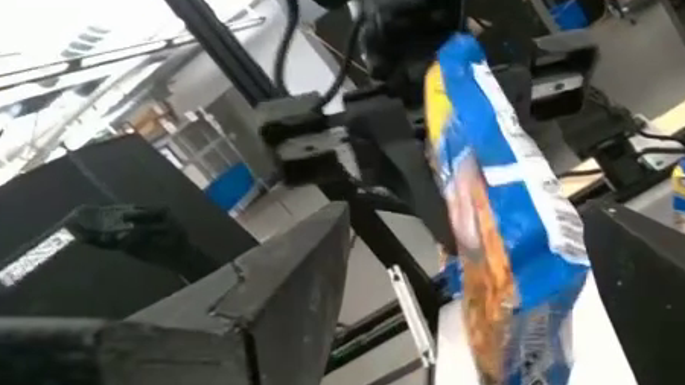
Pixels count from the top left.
Move the end effector until it points at the packet at (507,224) — how far in each direction, sideways and vertical, in mm?
Correction is 12 mm to the right and 7 mm down.
What forward advance puts the fingertips level with the packet at (507,224), in mm?
9 mm.
